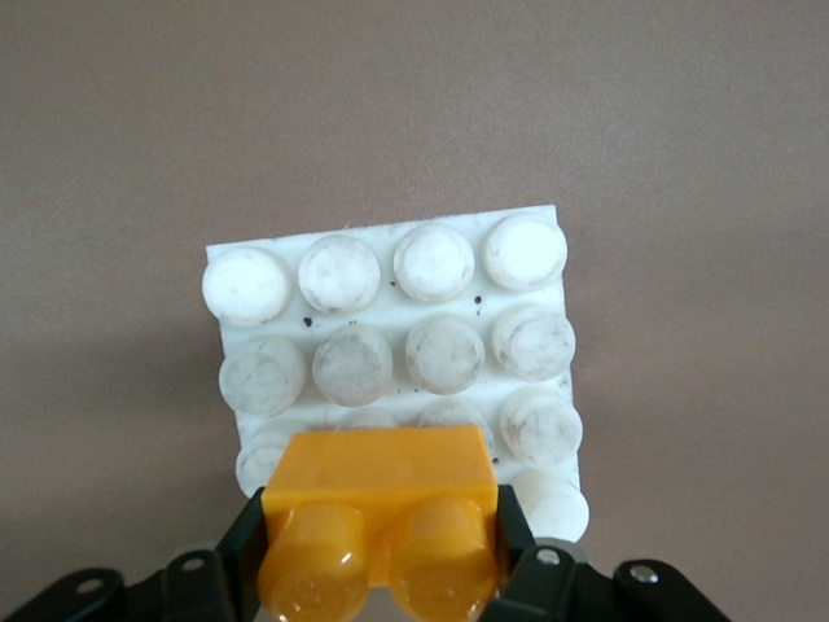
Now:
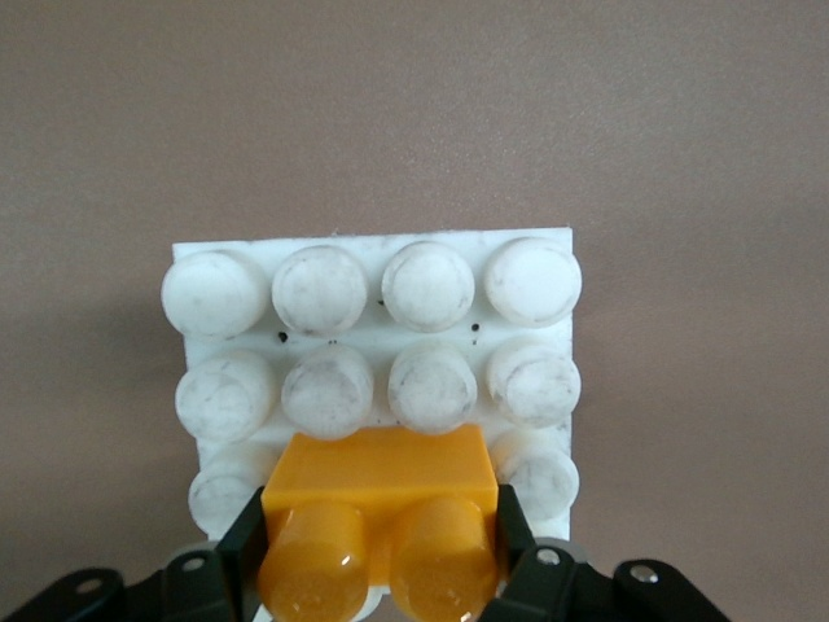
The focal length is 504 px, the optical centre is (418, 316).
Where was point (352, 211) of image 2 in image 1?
[363, 209]
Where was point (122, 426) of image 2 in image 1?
[166, 425]
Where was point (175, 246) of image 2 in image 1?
[208, 248]
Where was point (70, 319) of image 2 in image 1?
[113, 329]
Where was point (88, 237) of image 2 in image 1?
[125, 253]
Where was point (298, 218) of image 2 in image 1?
[314, 219]
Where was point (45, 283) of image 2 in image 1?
[89, 298]
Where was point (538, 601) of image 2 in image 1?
on the gripper
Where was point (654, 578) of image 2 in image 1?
on the gripper
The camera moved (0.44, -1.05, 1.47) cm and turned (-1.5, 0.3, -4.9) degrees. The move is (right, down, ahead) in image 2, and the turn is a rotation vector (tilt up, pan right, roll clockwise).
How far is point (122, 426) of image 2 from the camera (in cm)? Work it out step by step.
In image 1: (166, 425)
Lens distortion: small
With the camera's turn undone = (166, 425) rotated by (1.5, -0.3, 4.9) degrees = (156, 390)
Shift in y = 390 - 426 = -36 px
Pixels from centre = 390 - 316 = 74 px
Depth = (focal length × move down - pixels from centre × move ahead) / shift = (504 × (-1.05) - 74 × 1.47) / (-36) = (-529.2 - 108.78) / (-36) = -637.98 / (-36) = 17.7 cm
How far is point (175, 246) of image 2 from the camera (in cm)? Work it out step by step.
In image 1: (208, 248)
Lens distortion: small
With the camera's turn undone = (208, 248) rotated by (1.5, -0.3, 4.9) degrees = (211, 216)
Shift in x = 211 - 175 = 36 px
Pixels from centre = 211 - 418 = -207 px
Depth = (focal length × move right - pixels from centre × move ahead) / shift = (504 × 0.44 - (-207) × 1.47) / 36 = (221.76 - (-304.29)) / 36 = 526.05 / 36 = 14.6 cm
